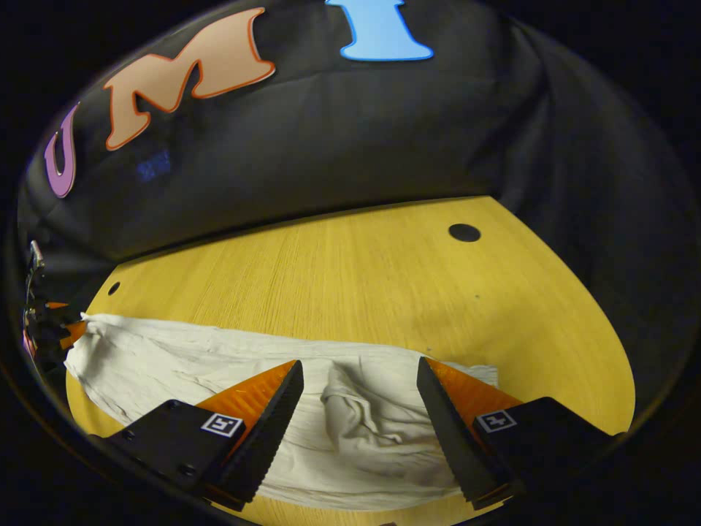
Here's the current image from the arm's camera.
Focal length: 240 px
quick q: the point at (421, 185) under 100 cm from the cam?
Yes
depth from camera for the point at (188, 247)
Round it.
Looks like 50 cm.
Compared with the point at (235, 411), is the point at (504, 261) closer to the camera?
No
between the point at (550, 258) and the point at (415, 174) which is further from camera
I think the point at (415, 174).
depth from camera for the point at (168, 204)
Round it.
37 cm.
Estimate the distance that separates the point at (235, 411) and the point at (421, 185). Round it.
It comes to 47 cm.
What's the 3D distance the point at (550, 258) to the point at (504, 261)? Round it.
Approximately 9 cm.
